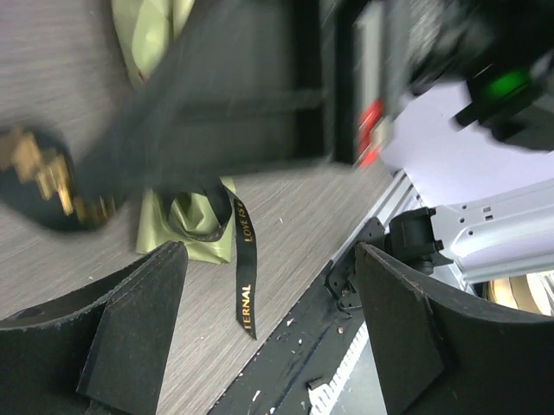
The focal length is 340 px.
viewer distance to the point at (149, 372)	106 millimetres
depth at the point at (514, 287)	729 millimetres
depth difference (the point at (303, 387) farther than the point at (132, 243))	70 millimetres
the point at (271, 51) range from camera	113 millimetres
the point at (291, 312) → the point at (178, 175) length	365 millimetres
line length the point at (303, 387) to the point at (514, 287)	581 millimetres
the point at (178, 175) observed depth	107 millimetres
